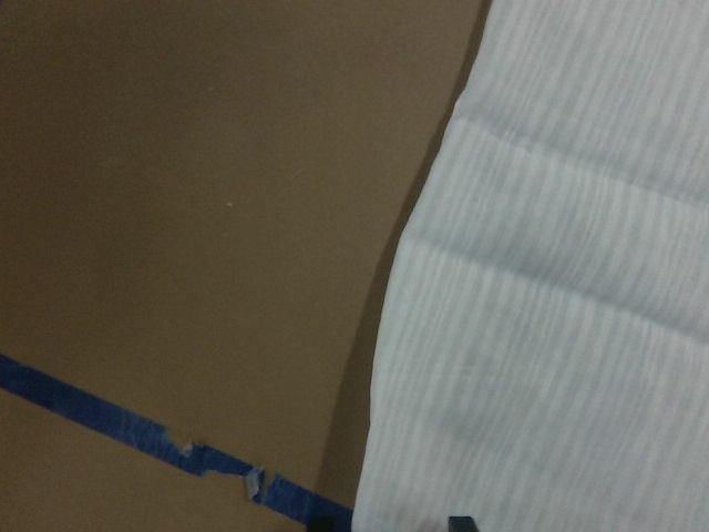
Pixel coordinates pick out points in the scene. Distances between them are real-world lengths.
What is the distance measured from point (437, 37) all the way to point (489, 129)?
3.7 cm

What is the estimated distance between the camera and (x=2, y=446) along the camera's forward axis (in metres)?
0.163

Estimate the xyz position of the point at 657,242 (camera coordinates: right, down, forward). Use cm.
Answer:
(9.7, -0.9, 16.5)

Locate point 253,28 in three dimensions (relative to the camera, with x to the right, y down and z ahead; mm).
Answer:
(-35, -82, 175)

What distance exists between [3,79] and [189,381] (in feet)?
0.399

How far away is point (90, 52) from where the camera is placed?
6.89 inches

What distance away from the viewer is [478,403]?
0.161 metres

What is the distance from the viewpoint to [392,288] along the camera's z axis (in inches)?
6.48

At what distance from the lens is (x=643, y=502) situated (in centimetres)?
15.7

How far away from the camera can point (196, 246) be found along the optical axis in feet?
0.551

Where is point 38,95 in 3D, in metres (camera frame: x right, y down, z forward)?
(-0.107, -0.059, 0.174)

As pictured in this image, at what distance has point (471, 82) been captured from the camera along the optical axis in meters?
0.171

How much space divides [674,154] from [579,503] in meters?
0.116

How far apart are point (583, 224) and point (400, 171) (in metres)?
0.061

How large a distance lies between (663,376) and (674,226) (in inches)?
1.89

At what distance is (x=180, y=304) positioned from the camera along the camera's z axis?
6.55 inches

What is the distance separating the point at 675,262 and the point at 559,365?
5.0cm

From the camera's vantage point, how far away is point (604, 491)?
0.517ft
